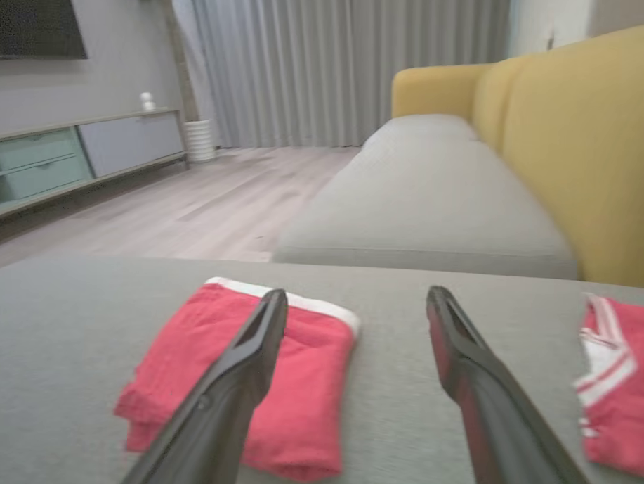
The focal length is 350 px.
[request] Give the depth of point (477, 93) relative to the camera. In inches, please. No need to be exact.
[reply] Around 88 in.
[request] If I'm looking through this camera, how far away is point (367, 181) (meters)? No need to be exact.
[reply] Around 0.90 m.
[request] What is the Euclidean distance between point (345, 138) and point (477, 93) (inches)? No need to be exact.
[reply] Around 66 in.
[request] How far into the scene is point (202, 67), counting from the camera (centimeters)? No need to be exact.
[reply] Around 374 cm.
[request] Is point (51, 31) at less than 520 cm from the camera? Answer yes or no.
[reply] Yes.
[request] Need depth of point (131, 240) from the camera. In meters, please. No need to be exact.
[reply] Around 1.71 m.
